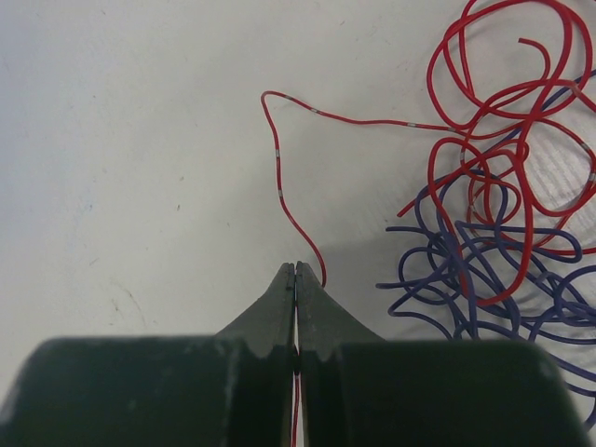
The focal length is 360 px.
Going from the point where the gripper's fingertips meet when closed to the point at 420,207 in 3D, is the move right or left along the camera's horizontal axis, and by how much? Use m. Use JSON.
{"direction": "right", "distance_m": 0.052}

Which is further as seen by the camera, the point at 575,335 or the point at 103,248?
the point at 103,248

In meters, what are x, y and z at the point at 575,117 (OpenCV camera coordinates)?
(0.098, -0.039, 0.128)

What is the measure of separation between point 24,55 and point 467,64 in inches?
11.95

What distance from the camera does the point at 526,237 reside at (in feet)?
0.413

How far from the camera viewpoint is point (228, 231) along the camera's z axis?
0.196 m

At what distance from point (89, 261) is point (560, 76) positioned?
0.274 meters

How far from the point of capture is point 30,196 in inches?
10.71

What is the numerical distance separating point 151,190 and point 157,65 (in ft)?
0.240

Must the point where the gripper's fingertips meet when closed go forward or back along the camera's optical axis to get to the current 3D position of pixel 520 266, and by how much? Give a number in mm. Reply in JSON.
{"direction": "back", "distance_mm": 24}

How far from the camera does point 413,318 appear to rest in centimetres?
15.7

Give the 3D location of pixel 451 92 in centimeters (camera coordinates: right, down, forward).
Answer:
(6.1, -5.5, 14.5)

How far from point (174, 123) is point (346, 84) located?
103 millimetres

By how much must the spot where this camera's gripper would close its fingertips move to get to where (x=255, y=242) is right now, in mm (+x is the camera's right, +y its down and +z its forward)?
(-21, -10, 40)

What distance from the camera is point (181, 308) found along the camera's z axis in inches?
8.40

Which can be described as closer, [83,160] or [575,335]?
[575,335]

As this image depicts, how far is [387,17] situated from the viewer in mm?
154

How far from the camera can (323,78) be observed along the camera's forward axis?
0.551 ft

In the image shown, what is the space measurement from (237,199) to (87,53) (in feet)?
0.505

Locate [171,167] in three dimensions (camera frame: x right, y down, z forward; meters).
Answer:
(-0.074, -0.036, 0.211)

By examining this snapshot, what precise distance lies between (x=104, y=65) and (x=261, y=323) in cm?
22.5

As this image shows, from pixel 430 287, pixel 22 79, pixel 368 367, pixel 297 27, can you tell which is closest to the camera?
pixel 368 367

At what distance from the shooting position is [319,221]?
173mm

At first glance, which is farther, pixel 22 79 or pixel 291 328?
pixel 22 79

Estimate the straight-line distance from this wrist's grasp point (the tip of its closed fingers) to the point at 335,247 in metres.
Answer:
0.029

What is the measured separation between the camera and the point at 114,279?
0.237 meters

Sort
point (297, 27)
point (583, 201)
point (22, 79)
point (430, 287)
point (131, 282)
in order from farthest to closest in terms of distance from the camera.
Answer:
point (22, 79) → point (131, 282) → point (297, 27) → point (430, 287) → point (583, 201)
